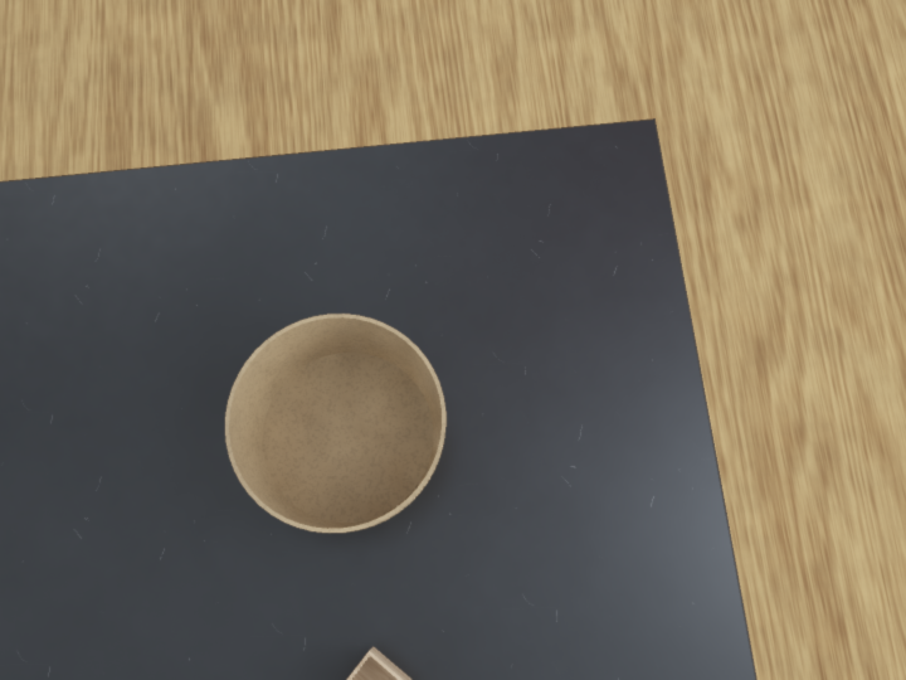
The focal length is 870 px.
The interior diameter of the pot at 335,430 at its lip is 13.8 cm.
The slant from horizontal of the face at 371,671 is 0 deg.
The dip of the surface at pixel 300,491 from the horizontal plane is 0 deg.
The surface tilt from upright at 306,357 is 10 deg.
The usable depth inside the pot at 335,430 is 6.9 cm.
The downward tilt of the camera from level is 75 deg.
